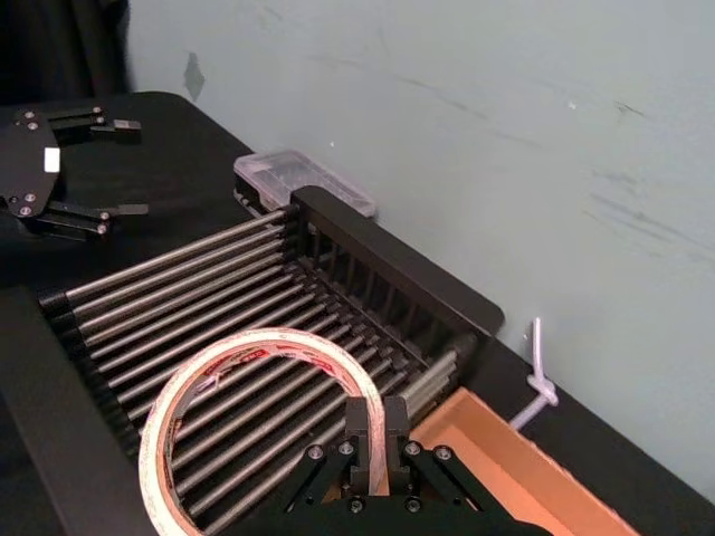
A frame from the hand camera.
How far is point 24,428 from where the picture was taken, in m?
0.203
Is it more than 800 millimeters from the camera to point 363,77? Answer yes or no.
no
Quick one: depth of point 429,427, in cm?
28.8
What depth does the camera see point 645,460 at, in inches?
13.1
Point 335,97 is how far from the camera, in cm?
47.3
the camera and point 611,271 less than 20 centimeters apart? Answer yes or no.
no
